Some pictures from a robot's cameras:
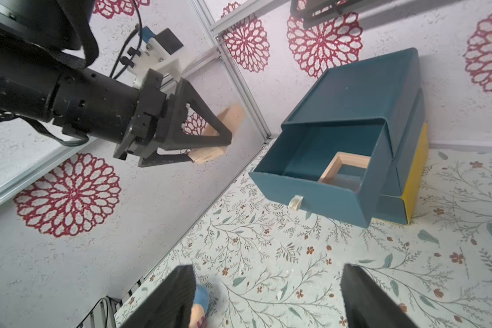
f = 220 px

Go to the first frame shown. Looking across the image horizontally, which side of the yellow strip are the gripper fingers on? left
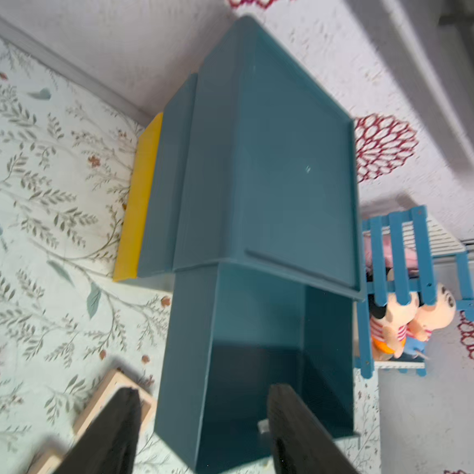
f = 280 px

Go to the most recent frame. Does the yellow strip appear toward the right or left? left
